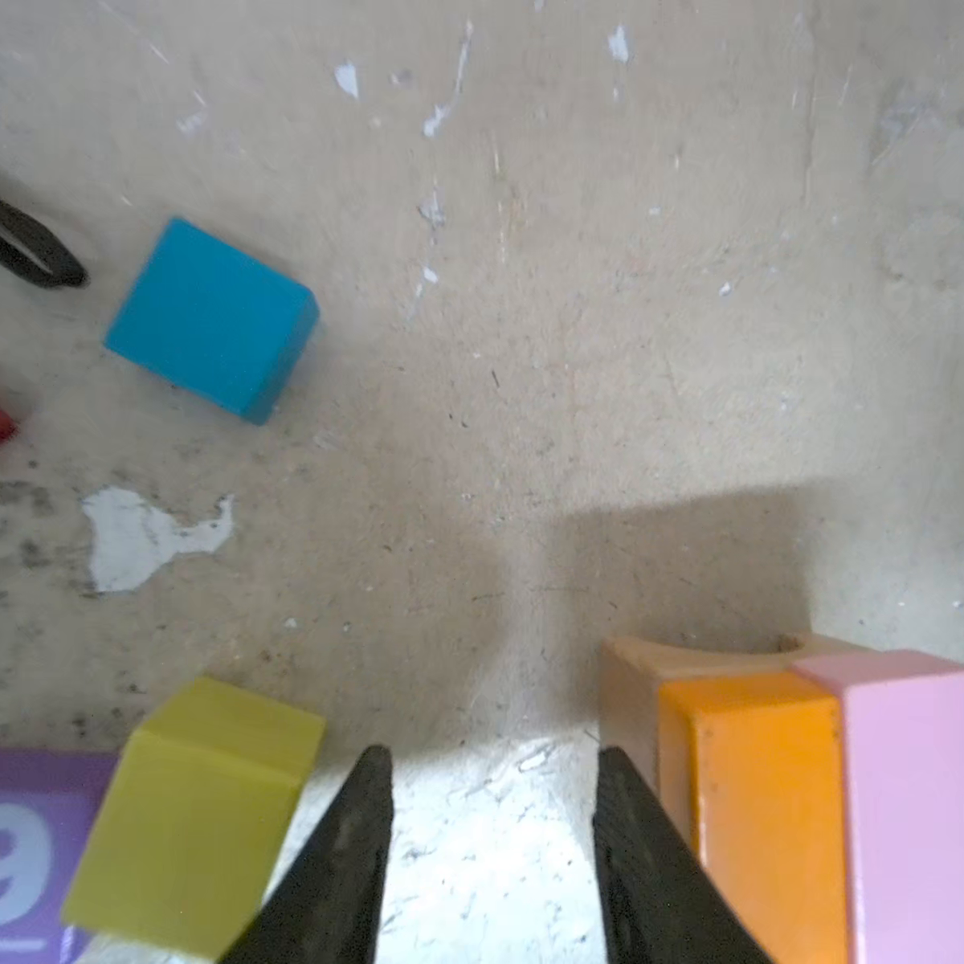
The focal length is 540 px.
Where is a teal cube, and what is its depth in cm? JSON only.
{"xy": [215, 319], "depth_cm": 10.8}
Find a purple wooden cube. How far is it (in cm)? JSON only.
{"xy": [6, 818], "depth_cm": 9.8}
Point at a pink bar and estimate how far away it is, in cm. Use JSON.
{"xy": [917, 814], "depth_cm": 9.7}
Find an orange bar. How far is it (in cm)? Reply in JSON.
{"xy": [750, 778], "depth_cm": 9.2}
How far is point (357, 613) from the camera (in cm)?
12.5
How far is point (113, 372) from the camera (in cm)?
11.9
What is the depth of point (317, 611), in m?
0.123
